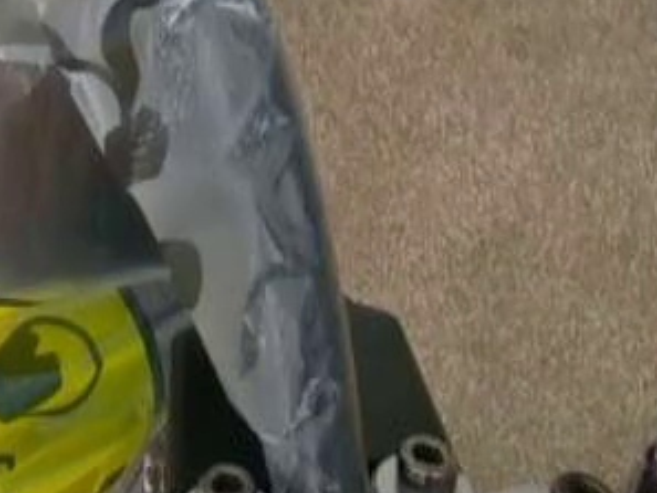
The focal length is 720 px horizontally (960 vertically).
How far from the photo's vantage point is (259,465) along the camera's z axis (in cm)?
9.8

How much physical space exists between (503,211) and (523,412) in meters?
0.085

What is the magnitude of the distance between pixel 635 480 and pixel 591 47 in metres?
0.173

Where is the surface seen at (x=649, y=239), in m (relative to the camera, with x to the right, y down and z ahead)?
(0.160, -0.002, 0.406)

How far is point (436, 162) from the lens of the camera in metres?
0.454

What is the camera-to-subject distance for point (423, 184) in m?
0.456

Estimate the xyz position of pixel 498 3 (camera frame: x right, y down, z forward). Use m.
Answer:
(0.095, -0.105, 0.447)

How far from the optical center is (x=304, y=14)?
495mm

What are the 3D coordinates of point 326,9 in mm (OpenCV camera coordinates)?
(-4, -117, 490)

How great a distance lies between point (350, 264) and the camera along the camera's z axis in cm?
47.0

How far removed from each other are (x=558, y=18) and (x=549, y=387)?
153mm

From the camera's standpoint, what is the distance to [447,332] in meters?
0.442

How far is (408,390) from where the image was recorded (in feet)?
0.372

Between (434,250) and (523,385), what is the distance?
0.076 meters

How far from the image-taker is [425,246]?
1.482ft

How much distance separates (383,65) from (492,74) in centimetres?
6.6

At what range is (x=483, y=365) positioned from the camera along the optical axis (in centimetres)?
43.3
